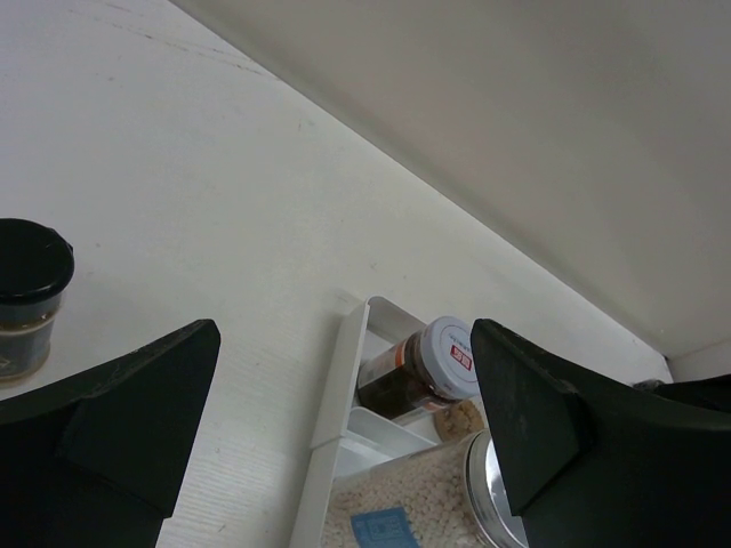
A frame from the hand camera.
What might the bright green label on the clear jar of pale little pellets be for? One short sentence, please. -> The label on that jar is actually blue, not green, and I can't tell what it is for.
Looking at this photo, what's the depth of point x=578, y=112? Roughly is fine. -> 57cm
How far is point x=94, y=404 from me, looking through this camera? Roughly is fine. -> 8cm
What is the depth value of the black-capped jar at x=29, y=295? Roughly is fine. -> 17cm
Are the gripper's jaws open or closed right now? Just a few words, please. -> Open, with a wide gap
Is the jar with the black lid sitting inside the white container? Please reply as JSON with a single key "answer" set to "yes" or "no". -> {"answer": "no"}
